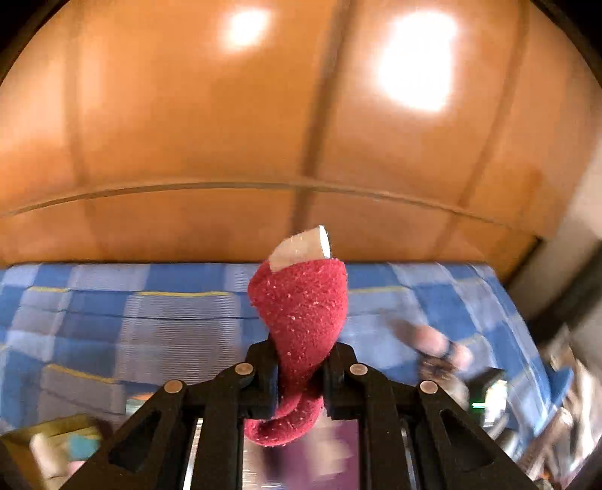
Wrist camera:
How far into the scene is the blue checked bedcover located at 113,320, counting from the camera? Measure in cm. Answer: I'd say 27.9cm.
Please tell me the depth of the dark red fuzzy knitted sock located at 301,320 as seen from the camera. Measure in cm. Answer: Roughly 8.6cm from the viewpoint.
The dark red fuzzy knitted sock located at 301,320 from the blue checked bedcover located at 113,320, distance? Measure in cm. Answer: Somewhere around 36.8cm.
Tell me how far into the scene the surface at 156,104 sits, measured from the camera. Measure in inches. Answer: The depth is 8.1in.
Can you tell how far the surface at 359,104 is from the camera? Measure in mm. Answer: The camera is 264mm from the surface at 359,104.
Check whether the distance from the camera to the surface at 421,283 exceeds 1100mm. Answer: nope
